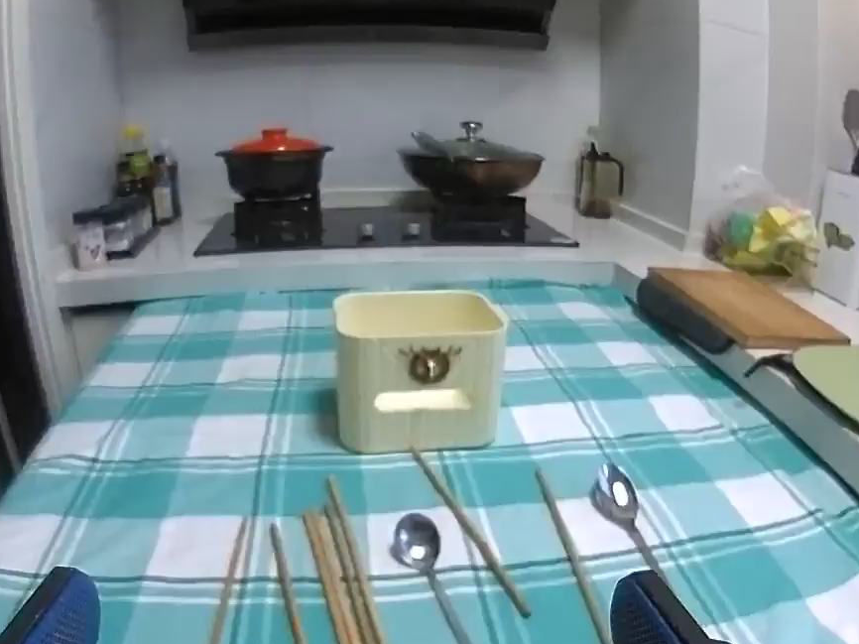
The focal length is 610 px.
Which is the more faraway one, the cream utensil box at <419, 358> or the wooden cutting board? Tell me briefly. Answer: The wooden cutting board, by depth.
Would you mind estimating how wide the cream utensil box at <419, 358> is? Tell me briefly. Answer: Around 6.1 inches across.
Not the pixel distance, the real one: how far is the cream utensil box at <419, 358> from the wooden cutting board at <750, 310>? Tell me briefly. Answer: Looks like 22.0 inches.
